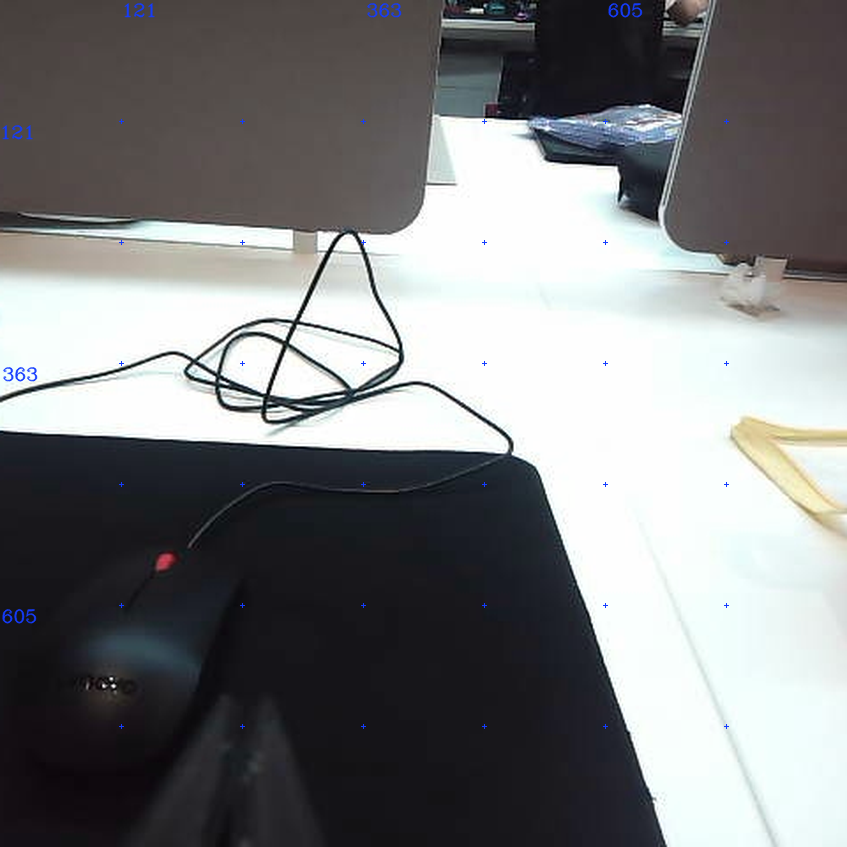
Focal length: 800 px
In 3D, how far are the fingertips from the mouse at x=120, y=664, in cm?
17.4
